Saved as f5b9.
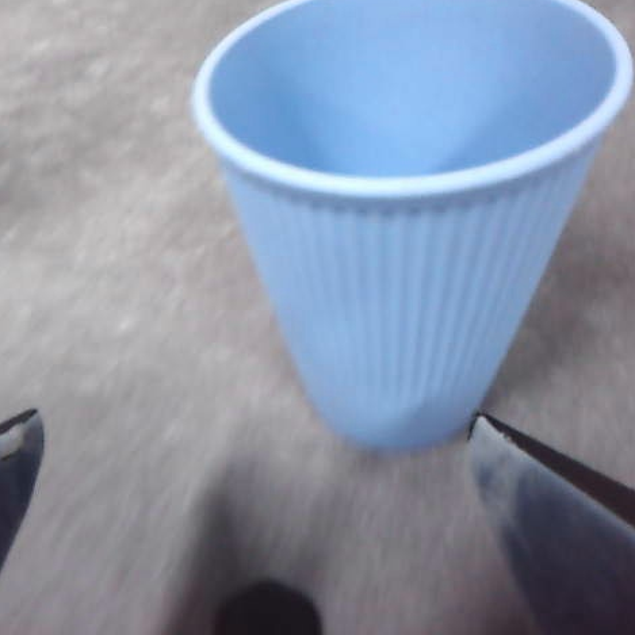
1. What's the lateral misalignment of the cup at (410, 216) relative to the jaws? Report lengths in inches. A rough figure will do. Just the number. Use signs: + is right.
1
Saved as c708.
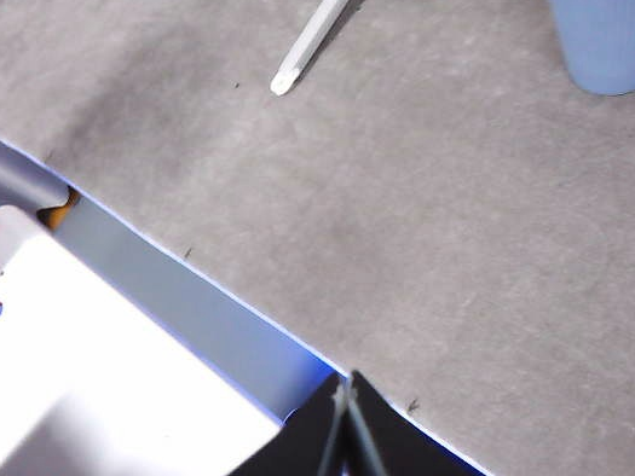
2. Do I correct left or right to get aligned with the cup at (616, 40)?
right
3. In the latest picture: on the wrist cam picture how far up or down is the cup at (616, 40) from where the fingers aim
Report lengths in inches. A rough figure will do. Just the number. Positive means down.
-3
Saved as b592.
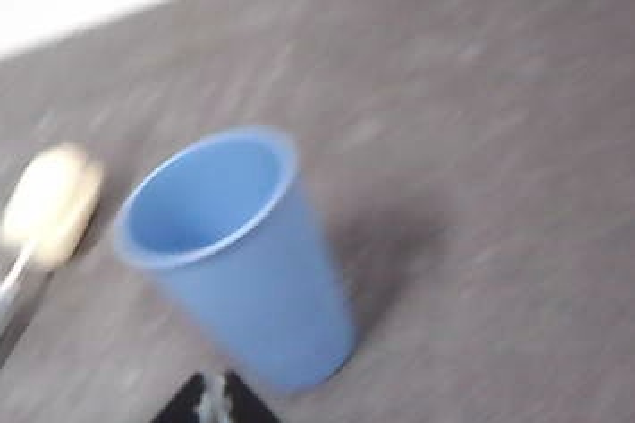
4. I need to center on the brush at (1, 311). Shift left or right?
left
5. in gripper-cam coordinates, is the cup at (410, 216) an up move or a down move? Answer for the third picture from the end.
up
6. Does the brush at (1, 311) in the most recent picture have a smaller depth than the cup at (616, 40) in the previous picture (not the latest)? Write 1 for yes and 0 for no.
0
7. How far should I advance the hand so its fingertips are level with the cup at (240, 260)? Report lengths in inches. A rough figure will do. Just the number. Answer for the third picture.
7
